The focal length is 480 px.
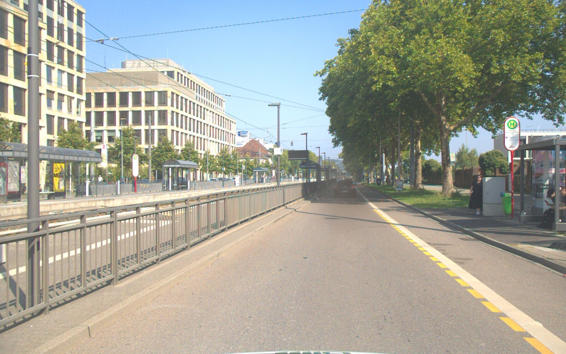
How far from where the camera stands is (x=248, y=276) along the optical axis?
24.4 feet

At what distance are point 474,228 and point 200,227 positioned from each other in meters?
9.39

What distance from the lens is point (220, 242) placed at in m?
10.3

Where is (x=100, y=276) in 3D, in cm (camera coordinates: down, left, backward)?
(127, 244, -620)

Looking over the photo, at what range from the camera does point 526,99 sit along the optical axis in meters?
31.1

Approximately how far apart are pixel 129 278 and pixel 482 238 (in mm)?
10150

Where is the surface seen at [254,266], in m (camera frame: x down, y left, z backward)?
(1.53, 0.58, -8.30)

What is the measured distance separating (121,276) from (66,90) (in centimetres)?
8275

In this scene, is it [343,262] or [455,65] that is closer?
[343,262]

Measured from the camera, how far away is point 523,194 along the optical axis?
1546 centimetres

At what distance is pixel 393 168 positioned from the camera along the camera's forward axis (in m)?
68.0

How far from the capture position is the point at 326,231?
14.0 metres

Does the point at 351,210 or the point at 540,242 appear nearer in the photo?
the point at 540,242

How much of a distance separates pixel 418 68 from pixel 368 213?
7602mm

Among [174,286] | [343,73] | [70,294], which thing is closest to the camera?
[70,294]

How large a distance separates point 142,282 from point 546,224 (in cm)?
1250

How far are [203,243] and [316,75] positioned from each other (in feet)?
82.7

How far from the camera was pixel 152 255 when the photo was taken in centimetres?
728

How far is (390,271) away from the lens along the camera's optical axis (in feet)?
26.7

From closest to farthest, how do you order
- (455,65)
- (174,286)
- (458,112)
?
(174,286) < (455,65) < (458,112)

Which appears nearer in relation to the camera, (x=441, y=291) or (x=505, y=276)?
(x=441, y=291)

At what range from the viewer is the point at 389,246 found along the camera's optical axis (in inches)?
444

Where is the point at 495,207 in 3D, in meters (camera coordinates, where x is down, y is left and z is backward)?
(1.23, -8.16, -18.70)
